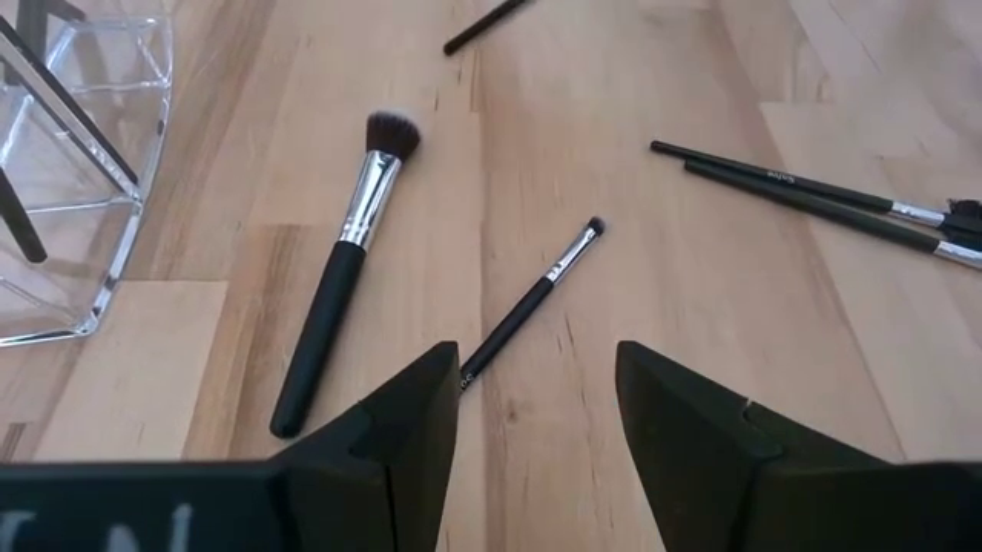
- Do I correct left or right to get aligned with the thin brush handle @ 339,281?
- Left.
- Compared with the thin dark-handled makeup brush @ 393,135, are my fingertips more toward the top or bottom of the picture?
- Bottom.
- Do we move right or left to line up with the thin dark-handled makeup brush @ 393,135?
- Left.
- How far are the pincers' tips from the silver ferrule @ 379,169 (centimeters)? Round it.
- 13 centimeters.
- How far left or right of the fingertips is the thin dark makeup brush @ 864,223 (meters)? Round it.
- Right 0.14 meters.
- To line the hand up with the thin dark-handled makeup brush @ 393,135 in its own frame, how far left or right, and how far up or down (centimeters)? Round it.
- Left 5 centimeters and up 4 centimeters.
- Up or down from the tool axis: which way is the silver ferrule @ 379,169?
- Up.
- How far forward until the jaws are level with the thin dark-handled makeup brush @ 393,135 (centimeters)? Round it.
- 12 centimeters.
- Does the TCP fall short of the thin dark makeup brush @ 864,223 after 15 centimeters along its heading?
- No.
